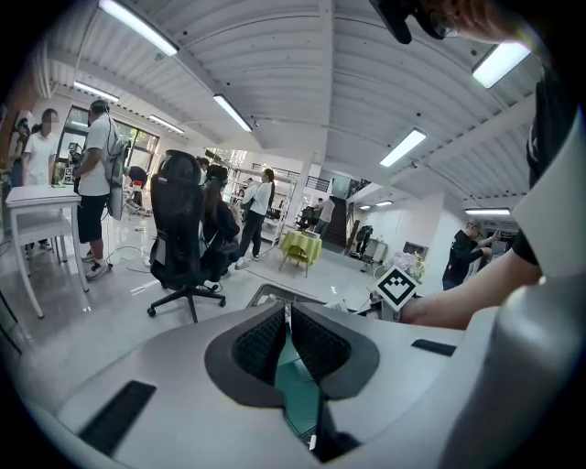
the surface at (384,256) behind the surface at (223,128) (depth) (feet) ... 4.4
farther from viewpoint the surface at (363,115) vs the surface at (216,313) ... surface at (363,115)
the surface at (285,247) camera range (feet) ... 7.6
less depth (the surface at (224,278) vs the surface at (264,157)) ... surface at (224,278)
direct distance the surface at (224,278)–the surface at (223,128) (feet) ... 13.0
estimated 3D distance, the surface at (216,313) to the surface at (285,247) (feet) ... 4.8
